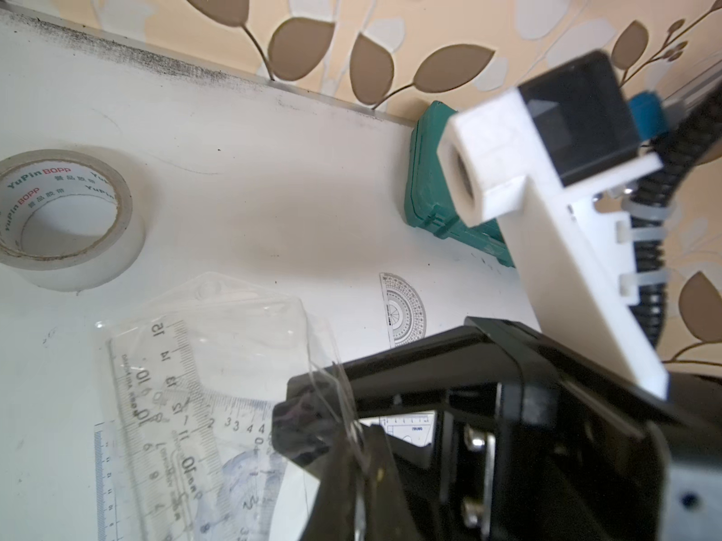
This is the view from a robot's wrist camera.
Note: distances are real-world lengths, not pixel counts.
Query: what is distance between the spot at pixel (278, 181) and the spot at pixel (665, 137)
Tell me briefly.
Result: Best guess: 33.9cm.
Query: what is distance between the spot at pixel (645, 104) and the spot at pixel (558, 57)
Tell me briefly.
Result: Best guess: 49.1cm.
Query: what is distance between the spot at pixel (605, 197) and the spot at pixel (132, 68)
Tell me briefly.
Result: Best guess: 45.9cm.
